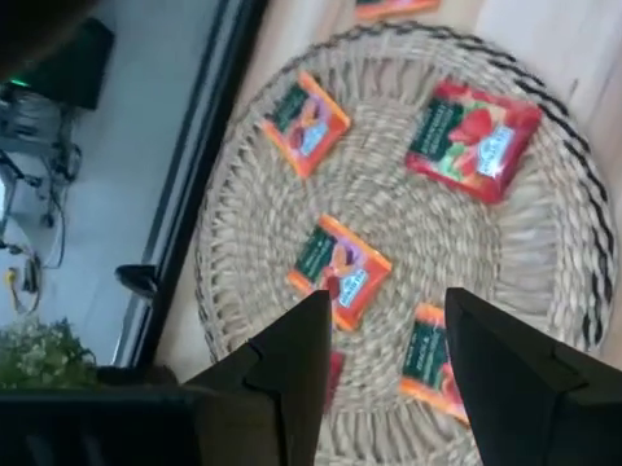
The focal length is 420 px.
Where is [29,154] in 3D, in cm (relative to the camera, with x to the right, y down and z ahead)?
(-184.3, -51.6, 294.1)

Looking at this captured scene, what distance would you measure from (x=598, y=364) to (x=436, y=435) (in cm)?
24.6

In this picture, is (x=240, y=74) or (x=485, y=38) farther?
(x=240, y=74)

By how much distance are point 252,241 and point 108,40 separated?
8.713 feet

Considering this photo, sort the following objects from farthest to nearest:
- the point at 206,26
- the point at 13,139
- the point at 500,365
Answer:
the point at 13,139 > the point at 206,26 > the point at 500,365

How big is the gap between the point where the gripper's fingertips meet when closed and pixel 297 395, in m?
0.045

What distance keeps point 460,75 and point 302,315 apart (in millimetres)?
255

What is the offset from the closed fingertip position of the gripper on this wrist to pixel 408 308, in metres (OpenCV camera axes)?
(0.050, 0.034, 0.188)

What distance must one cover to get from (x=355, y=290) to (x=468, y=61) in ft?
0.598

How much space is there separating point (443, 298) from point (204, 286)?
26.0cm

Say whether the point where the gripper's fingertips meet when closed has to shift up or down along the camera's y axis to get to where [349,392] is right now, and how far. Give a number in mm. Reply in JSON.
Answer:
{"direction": "down", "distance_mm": 103}

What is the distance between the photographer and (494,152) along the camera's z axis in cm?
25.7

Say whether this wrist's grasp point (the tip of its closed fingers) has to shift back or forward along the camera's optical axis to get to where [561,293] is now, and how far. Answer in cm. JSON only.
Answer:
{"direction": "forward", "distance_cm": 12.5}

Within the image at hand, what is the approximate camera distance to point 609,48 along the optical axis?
0.760ft

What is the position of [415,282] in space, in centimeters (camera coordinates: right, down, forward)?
(7.5, 3.6, 29.4)

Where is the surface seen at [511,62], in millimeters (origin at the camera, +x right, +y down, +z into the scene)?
(132, -112, 263)

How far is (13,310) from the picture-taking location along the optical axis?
3.106m

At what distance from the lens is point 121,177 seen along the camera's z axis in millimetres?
2392

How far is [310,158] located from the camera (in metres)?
0.357

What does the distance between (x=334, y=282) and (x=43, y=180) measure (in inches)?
126.39

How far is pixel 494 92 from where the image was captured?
0.876ft

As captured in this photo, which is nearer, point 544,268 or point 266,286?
point 544,268

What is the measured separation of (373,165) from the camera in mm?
322

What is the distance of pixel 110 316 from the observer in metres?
2.383

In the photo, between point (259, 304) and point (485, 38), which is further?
point (259, 304)

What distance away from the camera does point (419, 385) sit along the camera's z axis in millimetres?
281

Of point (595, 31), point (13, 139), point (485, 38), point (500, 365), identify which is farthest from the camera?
point (13, 139)
